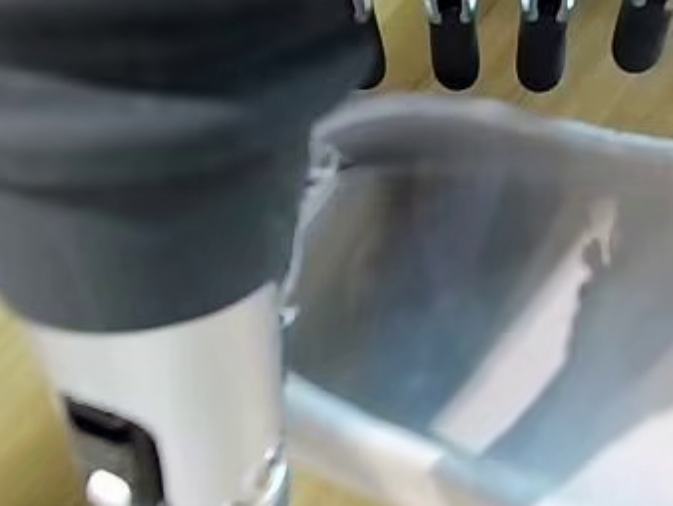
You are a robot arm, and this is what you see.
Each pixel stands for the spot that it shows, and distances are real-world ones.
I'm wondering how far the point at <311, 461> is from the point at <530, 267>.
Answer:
0.079m
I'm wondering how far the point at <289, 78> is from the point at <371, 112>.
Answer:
0.135m
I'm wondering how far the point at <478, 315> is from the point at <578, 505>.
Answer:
0.055m
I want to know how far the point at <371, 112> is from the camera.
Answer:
It's about 0.188m away.
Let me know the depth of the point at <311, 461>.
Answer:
That's 0.162m.
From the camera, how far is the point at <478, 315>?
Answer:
That's 0.179m.
